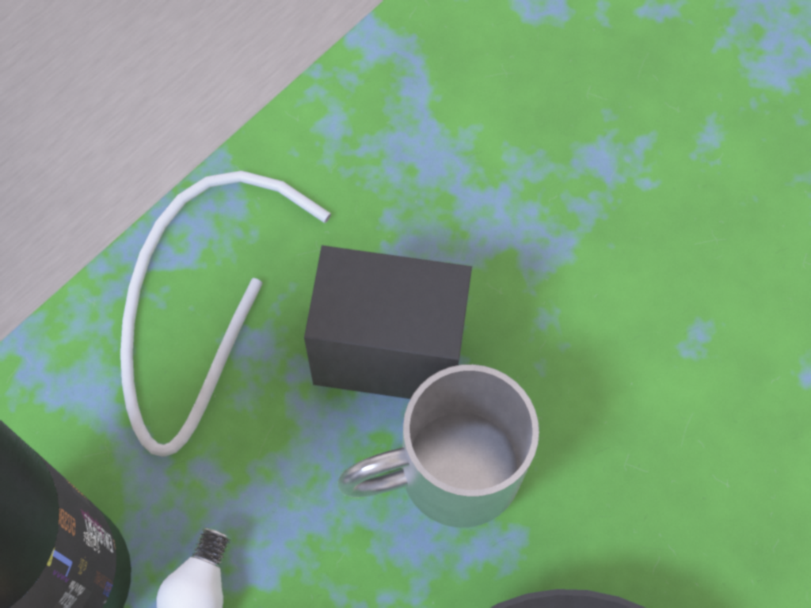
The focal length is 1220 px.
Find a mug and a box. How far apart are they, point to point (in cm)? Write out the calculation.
Mug: pixel (457, 448), depth ≈ 68.2 cm
Box: pixel (384, 321), depth ≈ 62.4 cm
Difference across the image ≈ 8.3 cm
Depth difference = 68.2 - 62.4 = 5.8 cm
Total distance = √(difference across the image² + depth difference²) = √(8.3² + 5.8²) = 10.1 cm
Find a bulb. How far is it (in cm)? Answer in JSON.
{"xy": [197, 576], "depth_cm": 62.9}
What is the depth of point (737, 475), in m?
0.683
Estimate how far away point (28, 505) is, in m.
0.471
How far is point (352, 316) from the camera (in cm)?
62.5
